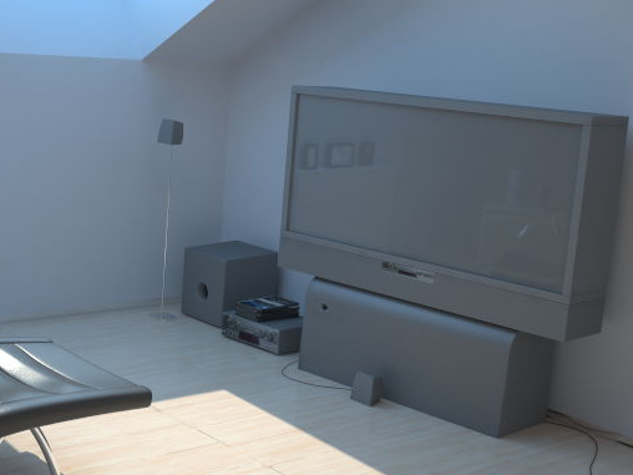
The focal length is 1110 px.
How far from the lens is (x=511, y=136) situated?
487 cm

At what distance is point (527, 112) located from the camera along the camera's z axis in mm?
4791

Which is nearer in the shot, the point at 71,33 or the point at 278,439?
the point at 278,439

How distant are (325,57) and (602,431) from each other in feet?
8.38

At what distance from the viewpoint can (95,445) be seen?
4418 mm

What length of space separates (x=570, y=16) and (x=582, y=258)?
1.15 meters

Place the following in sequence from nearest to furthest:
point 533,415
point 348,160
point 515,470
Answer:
point 515,470 → point 533,415 → point 348,160

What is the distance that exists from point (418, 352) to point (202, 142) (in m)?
2.31

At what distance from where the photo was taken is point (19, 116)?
5965mm

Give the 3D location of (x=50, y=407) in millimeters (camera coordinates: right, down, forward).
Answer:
(-673, 429, 2752)

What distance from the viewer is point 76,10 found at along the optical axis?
6.26 meters

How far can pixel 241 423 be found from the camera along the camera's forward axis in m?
4.85

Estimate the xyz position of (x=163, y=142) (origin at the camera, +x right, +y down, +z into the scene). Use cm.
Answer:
(-88, -55, 633)

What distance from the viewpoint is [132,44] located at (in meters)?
6.44

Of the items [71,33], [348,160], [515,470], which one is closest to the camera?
[515,470]

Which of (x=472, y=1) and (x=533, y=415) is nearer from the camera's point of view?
(x=533, y=415)

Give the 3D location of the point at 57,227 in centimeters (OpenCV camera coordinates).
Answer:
(-148, -6, 625)

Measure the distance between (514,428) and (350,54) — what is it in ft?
7.47

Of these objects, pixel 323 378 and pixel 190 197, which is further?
pixel 190 197

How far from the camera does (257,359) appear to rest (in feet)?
19.2

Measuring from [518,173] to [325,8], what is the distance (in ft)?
6.33

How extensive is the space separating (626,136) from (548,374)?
45.4 inches

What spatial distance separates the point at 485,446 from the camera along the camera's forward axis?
4.84 meters
